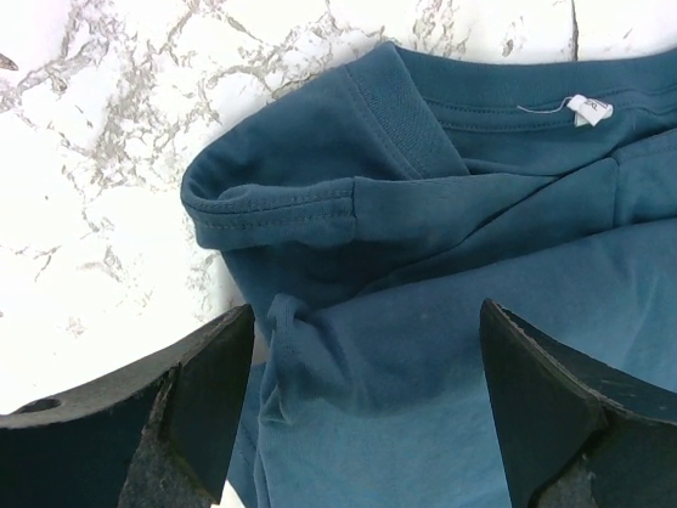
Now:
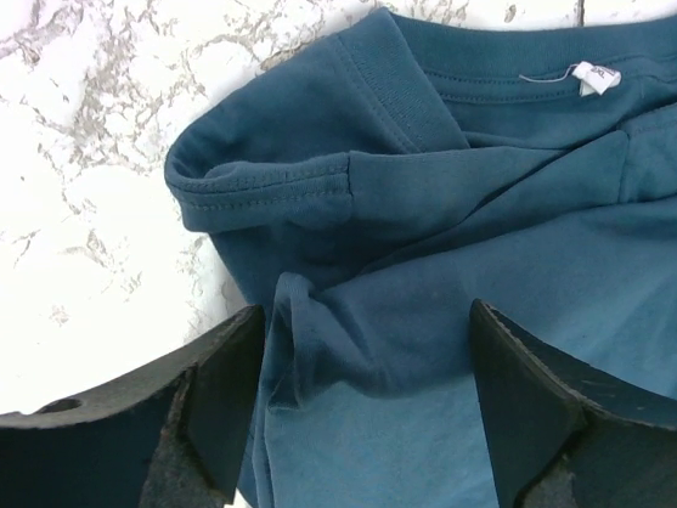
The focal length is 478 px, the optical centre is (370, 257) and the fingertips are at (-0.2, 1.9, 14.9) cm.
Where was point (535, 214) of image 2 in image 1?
[530, 237]
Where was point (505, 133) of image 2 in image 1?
[502, 160]
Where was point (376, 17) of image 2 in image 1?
[381, 50]
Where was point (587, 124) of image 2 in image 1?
[581, 152]
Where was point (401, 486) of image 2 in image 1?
[395, 502]
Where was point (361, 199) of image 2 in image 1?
[364, 222]
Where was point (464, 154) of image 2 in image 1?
[463, 180]
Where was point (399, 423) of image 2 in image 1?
[392, 442]
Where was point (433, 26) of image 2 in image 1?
[435, 59]
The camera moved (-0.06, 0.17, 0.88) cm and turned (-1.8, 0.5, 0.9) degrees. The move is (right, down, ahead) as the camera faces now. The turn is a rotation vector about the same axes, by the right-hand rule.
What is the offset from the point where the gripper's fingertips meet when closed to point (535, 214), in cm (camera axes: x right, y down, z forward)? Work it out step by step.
Same point in image 1: (530, 237)
Lens distortion: small, but the parallax is too slight for a reliable depth
Depth by eye ≈ 18.3 cm
Right of the camera = (x - centre x) · depth / focal length = (535 - 370) · 18.3 / 478 = 6.3 cm
Down from the camera = (y - centre y) · depth / focal length = (214 - 257) · 18.3 / 478 = -1.6 cm
Offset = (right, down, depth) - fingertips = (6.3, -1.6, 18.3) - (-0.2, 1.9, 14.9) = (6.5, -3.5, 3.4) cm
Is that point where the fingertips would close? no
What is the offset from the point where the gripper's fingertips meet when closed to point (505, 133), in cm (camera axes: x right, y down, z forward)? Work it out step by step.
Same point in image 1: (502, 160)
Lens distortion: small
Without the rotation = (502, 160) rotated by (1.8, -0.5, -0.9) degrees = (497, 142)
Shift in y = 142 - 133 = 9 px, too small to triangulate
Depth by eye ≈ 18.4 cm
Right of the camera = (x - centre x) · depth / focal length = (505 - 370) · 18.4 / 478 = 5.2 cm
Down from the camera = (y - centre y) · depth / focal length = (133 - 257) · 18.4 / 478 = -4.8 cm
Offset = (right, down, depth) - fingertips = (5.2, -4.8, 18.4) - (-0.2, 1.9, 14.9) = (5.4, -6.7, 3.5) cm
Is that point where the fingertips would close? no
